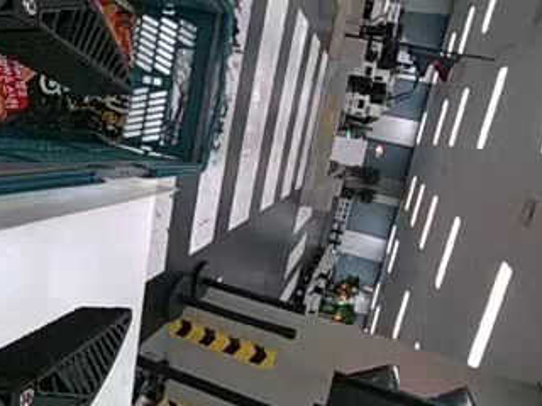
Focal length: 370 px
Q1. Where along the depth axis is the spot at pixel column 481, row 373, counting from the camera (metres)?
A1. About 2.748 m

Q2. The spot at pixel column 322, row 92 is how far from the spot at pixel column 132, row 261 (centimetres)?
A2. About 608.2 cm

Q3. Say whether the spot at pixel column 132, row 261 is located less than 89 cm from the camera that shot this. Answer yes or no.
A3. Yes

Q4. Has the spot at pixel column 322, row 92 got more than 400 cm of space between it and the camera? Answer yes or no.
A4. Yes

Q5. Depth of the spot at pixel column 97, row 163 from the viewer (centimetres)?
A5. About 30.3 cm

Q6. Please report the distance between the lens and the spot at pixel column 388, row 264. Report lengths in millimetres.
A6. About 12692 mm

